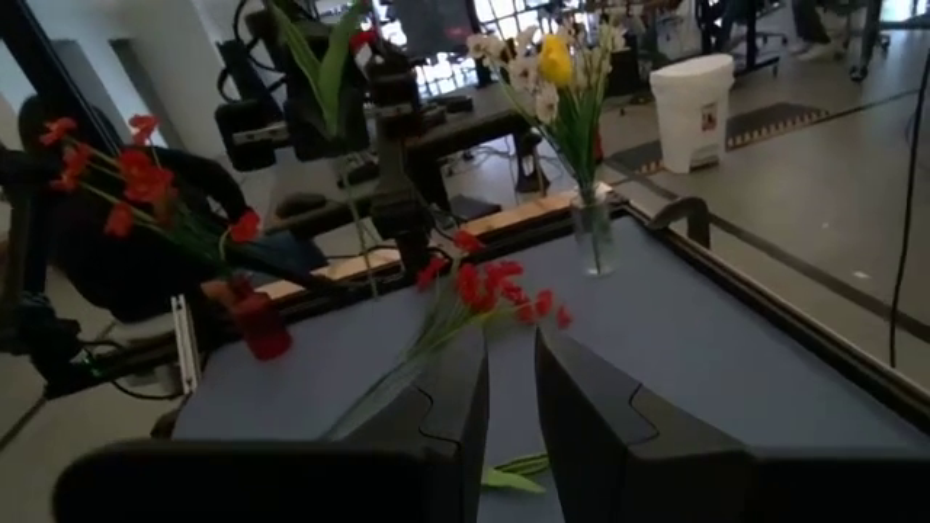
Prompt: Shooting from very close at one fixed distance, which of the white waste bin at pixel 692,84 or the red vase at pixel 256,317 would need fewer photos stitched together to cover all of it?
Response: the red vase

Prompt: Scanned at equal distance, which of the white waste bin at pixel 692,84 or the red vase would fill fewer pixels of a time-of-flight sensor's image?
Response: the red vase

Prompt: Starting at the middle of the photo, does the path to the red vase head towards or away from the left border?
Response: towards

